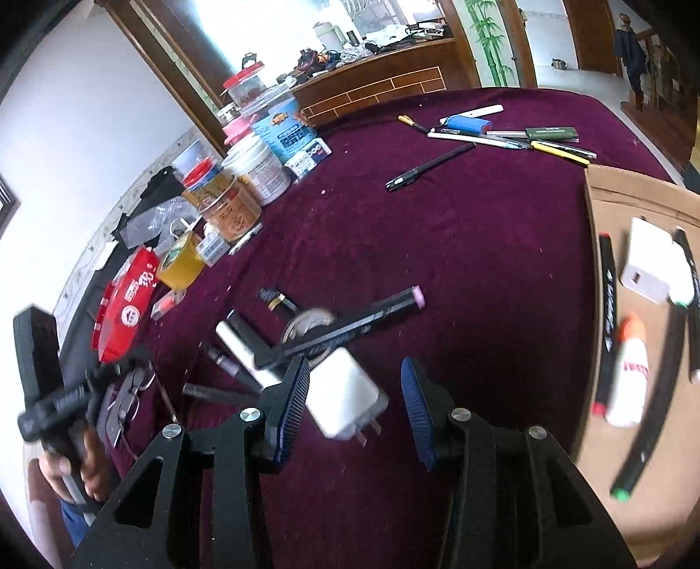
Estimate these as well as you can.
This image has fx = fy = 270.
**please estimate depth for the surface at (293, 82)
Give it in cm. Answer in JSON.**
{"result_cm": 94}

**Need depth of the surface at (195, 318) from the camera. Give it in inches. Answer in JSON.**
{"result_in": 13}

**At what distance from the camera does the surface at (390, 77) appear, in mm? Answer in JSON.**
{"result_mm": 798}

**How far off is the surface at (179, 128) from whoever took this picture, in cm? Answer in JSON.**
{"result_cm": 119}

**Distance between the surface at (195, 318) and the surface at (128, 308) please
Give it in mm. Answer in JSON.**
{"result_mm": 636}

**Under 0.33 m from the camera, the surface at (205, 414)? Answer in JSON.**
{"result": true}

